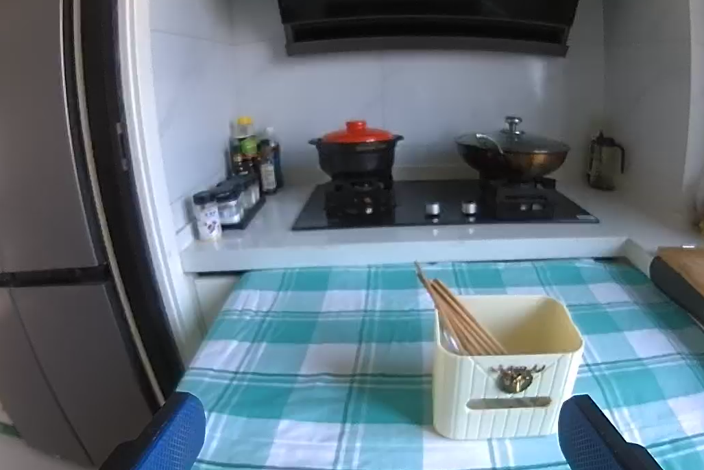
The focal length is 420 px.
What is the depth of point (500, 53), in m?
1.226
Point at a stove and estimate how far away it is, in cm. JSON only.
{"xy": [365, 201], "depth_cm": 110.2}
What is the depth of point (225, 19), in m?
1.103
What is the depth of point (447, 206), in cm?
108.8
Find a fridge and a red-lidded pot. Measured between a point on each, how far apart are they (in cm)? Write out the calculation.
Fridge: at (64, 315), depth: about 90.0 cm
Red-lidded pot: at (354, 151), depth: about 104.1 cm
Gap in the image plane: about 88.2 cm
Depth gap = 104.1 - 90.0 = 14.1 cm
Total distance = sqrt(gap in the image plane^2 + depth gap^2) = sqrt(88.2^2 + 14.1^2) = 89.3 cm
